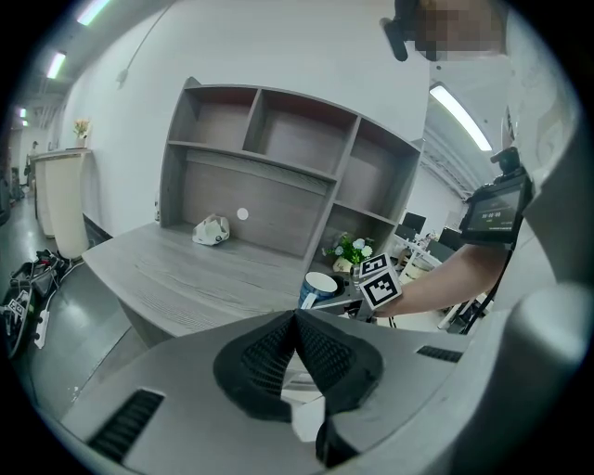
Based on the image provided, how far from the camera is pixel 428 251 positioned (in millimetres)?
2103

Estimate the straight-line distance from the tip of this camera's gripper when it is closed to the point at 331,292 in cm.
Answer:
18.7

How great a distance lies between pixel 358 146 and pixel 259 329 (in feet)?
2.062

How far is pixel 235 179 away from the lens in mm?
515

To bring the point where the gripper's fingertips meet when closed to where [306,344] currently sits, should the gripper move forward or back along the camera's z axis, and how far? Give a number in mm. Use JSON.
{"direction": "back", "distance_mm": 23}

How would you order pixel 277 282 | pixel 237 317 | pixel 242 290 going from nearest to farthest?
1. pixel 237 317
2. pixel 242 290
3. pixel 277 282

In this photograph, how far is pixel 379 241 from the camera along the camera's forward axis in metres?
0.518

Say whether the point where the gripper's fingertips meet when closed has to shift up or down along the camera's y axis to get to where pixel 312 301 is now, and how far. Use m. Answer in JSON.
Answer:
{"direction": "down", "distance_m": 0.080}

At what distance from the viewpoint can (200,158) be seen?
0.469 m

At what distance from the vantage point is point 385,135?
0.371 m

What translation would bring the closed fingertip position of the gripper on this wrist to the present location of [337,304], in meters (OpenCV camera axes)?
(0.066, 0.076, 0.137)

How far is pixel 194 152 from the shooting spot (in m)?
0.455

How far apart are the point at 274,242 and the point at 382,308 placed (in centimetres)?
48.0

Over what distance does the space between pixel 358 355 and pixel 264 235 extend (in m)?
0.585

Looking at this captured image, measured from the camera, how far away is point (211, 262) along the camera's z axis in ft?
1.312

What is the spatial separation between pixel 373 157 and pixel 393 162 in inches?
3.81

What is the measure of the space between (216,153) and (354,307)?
674mm

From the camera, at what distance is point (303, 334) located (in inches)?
3.62

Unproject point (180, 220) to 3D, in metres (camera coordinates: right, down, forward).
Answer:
(-0.567, -0.080, 0.556)

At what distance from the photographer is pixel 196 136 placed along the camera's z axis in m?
0.440

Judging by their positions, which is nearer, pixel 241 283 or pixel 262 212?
pixel 241 283

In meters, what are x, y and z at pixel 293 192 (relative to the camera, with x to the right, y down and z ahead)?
(-0.018, -0.175, 0.536)

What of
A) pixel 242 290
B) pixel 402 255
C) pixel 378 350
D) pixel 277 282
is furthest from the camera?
pixel 402 255

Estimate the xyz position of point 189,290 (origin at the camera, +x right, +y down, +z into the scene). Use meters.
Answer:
(-0.261, 0.130, 0.276)

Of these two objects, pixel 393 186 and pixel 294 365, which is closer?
pixel 294 365

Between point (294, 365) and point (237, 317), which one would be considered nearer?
point (294, 365)

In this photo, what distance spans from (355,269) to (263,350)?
260 mm
